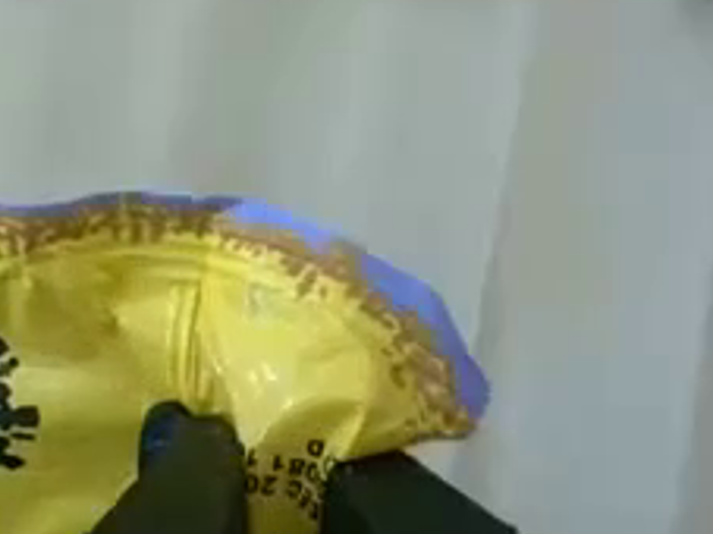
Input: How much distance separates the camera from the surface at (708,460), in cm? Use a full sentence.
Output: Looking through the camera, the surface at (708,460) is about 22.9 cm away.
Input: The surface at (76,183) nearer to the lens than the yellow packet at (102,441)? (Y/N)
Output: N
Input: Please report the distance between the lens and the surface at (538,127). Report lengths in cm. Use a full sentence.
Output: The camera is separated from the surface at (538,127) by 24.5 cm.
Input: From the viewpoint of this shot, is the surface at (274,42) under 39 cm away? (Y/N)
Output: Y
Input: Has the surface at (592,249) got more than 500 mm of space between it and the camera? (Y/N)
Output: N
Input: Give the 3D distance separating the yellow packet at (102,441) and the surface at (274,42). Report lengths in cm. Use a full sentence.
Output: The yellow packet at (102,441) and the surface at (274,42) are 16.4 cm apart.
